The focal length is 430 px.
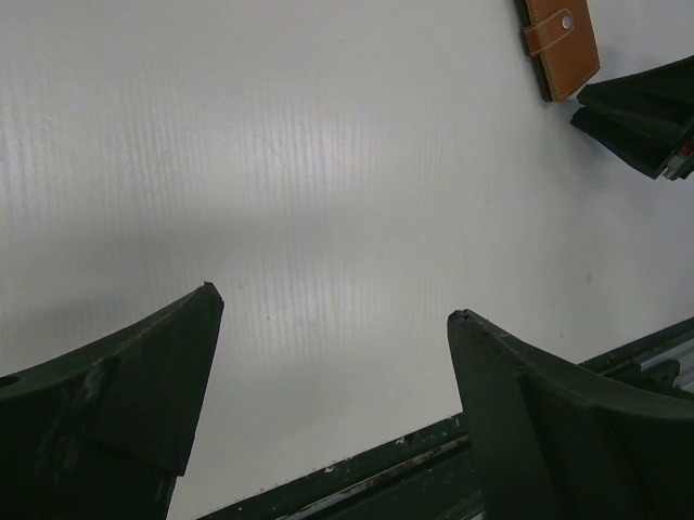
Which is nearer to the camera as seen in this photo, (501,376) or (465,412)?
(501,376)

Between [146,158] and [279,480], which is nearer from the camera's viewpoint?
[146,158]

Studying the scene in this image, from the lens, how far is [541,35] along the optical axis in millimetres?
315

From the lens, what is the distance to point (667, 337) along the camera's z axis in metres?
0.54

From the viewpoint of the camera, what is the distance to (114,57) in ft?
0.60

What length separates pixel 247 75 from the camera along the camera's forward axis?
0.709 ft

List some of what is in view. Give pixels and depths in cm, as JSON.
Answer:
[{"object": "wallet", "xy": [562, 44], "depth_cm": 32.8}]

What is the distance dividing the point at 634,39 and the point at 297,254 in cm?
42.6

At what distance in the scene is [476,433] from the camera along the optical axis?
119 millimetres

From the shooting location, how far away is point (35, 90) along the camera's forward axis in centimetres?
17.0

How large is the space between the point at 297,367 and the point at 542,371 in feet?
0.59

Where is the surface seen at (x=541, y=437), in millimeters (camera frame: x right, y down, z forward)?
(36, 32, 78)

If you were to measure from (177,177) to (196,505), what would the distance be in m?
0.17

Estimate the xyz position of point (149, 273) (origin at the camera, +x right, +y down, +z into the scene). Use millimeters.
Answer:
(-95, 4, 200)

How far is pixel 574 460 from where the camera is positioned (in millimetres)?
67

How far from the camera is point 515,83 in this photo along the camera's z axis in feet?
1.08

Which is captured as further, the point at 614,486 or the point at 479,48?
the point at 479,48

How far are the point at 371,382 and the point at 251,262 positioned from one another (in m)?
0.12
